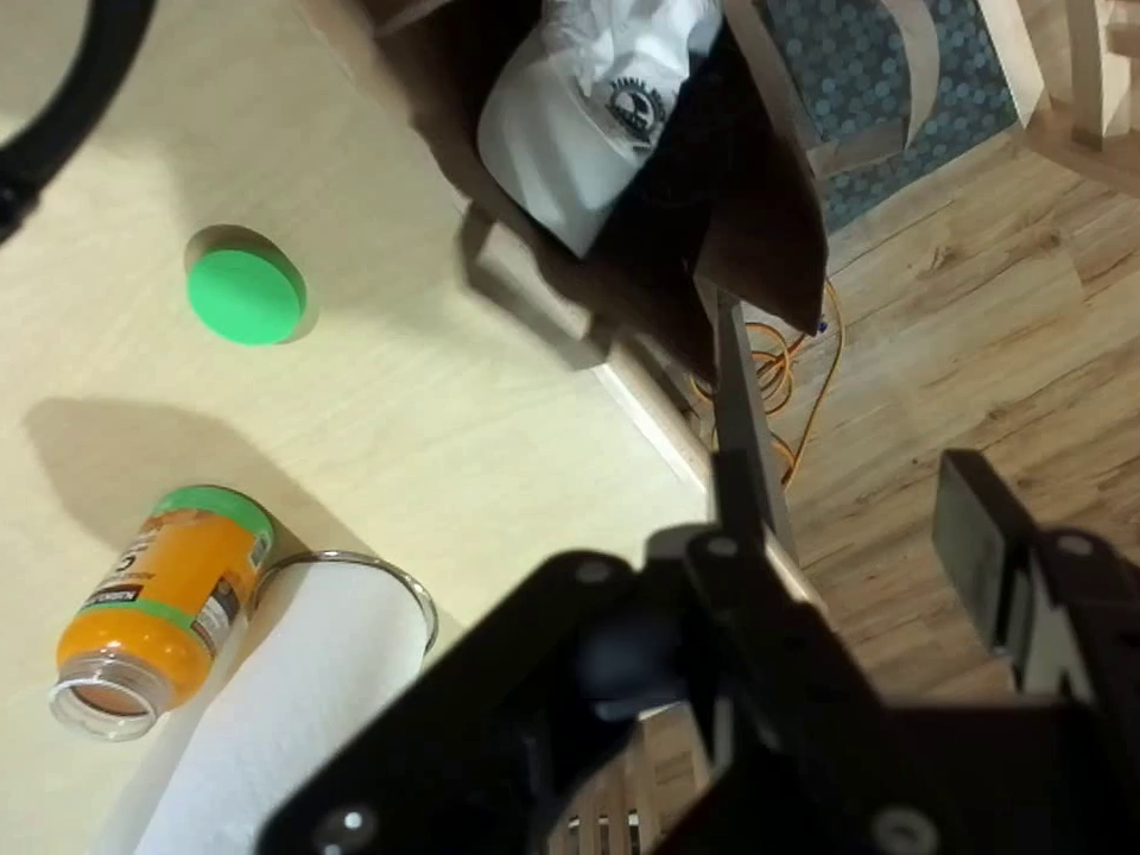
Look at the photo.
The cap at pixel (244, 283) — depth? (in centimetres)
about 56.8 cm
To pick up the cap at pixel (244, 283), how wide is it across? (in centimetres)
about 7.4 cm
